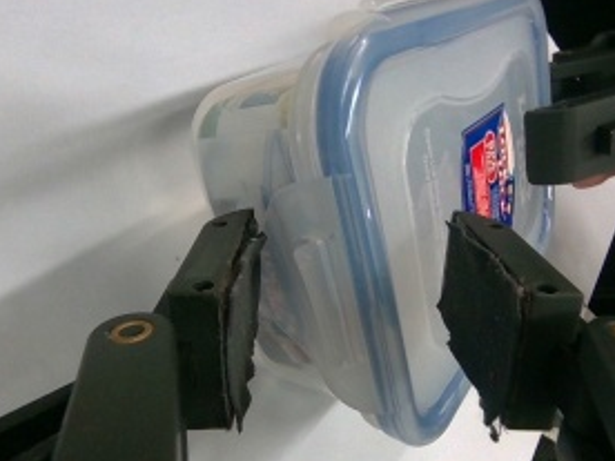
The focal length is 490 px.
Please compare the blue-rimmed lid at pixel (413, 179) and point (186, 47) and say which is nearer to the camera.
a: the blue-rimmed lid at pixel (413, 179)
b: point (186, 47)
a
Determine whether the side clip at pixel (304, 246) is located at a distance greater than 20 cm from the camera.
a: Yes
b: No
b
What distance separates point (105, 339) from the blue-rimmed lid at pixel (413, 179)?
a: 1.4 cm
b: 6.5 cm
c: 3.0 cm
b
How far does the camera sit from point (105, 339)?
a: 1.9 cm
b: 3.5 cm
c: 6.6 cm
c
